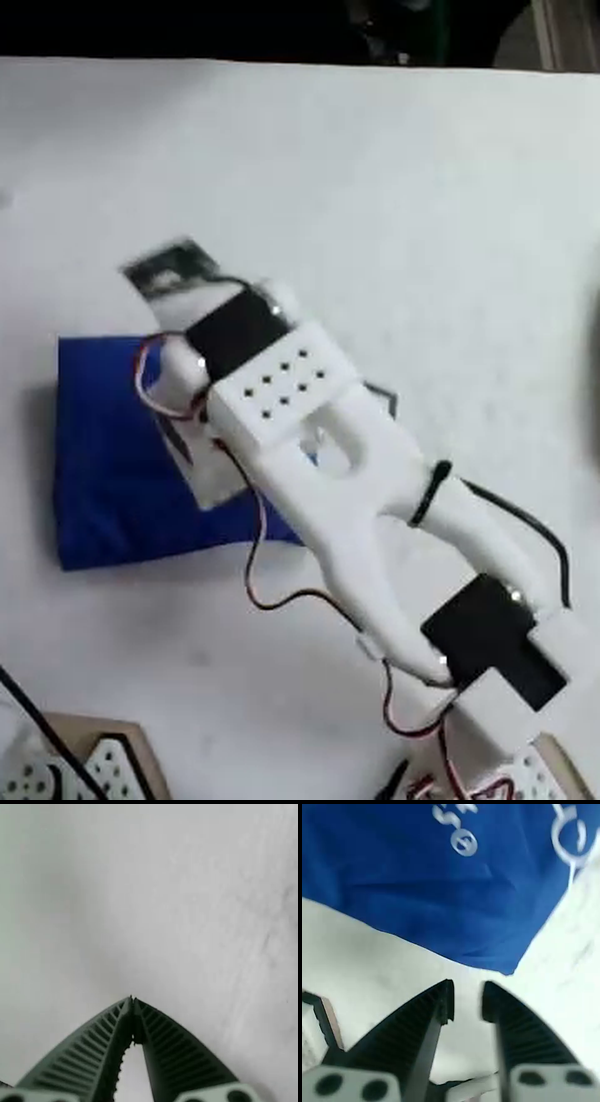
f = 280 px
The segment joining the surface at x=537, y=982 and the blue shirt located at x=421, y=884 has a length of 11.2 cm.
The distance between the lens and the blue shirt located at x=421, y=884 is 16.5 cm.
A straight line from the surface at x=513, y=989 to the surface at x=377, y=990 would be 10.6 cm long.
